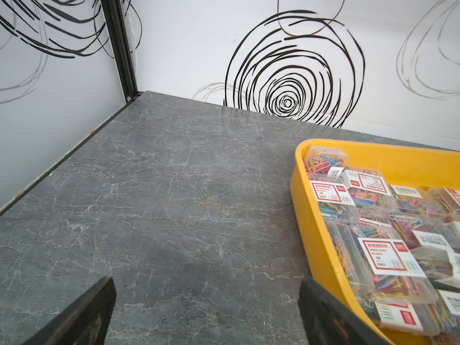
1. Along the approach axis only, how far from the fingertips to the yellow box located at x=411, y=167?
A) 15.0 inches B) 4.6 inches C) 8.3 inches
C) 8.3 inches
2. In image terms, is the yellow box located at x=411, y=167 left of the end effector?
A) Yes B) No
B) No
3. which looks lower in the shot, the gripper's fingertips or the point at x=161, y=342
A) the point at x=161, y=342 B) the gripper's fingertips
A) the point at x=161, y=342
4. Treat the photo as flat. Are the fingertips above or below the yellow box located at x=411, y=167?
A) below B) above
A) below
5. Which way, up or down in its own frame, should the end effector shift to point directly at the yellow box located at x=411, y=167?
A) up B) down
B) down
